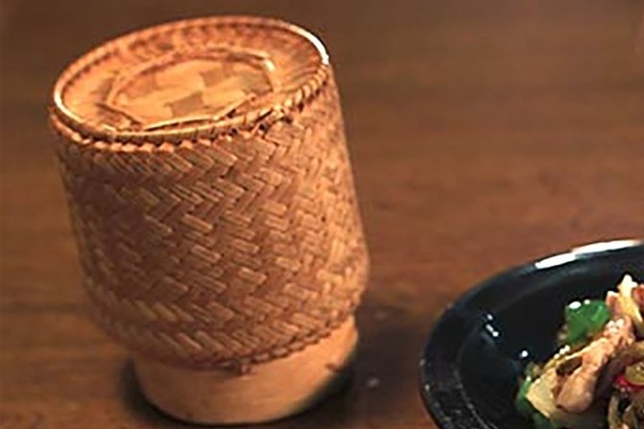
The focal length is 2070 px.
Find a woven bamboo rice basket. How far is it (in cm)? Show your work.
Location: (216, 212)
Edges: (172, 24), (264, 419)
Apparent span = sqrt((264 - 172)^2 + (419 - 24)^2) = 406 px
Physical span ≈ 15.0 cm
Distance from the camera = focal length * physical span / apparent span = 2070 * 15.0 / 406 = 76.5 cm
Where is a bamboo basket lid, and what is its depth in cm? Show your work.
Location: (192, 81)
Edges: (52, 103), (327, 57)
Apparent span = sqrt((327 - 52)^2 + (103 - 57)^2) = 279 px
Physical span ≈ 10.4 cm
Distance from the camera = focal length * physical span / apparent span = 2070 * 10.4 / 279 = 77.2 cm
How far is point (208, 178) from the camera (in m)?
0.739
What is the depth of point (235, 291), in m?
0.765
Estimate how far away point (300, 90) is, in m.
0.755
